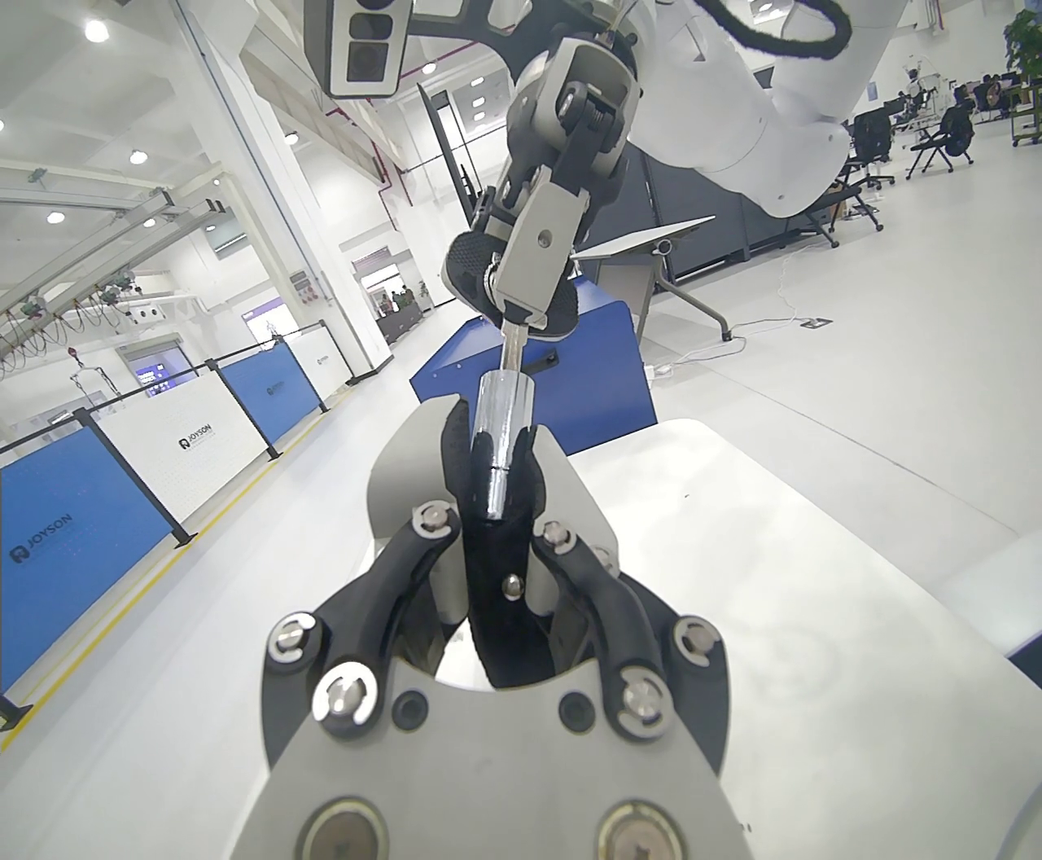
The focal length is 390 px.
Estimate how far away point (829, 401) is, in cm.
147.4
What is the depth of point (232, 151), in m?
4.45
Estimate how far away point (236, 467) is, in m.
3.66
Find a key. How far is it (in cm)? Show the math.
Pixel: (512, 347)
Edge pixels: (512, 370), (514, 324)
Apparent size = sqrt((514 - 512)**2 + (370 - 324)**2) = 46 px
Actual size ~ 1.8 cm
Distance = focal length * actual size / apparent size = 390 * 1.8 / 46 = 15.3 cm
